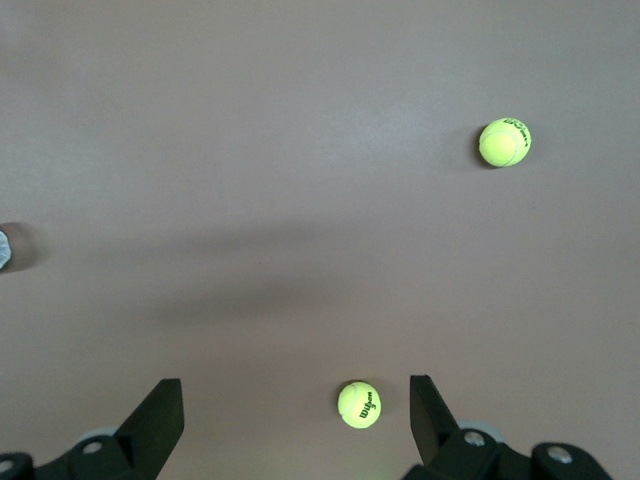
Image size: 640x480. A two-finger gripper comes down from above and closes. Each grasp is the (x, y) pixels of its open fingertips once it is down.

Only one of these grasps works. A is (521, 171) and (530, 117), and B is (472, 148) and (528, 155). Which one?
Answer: B

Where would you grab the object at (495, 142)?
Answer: [[499, 112], [504, 173]]

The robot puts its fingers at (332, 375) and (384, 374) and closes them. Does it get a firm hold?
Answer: No

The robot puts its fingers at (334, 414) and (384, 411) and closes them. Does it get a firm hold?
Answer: Yes

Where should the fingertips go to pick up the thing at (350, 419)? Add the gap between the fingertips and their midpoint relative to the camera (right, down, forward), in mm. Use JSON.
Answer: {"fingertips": [[332, 407], [386, 400]], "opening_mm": 85, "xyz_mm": [58, 256, 608]}

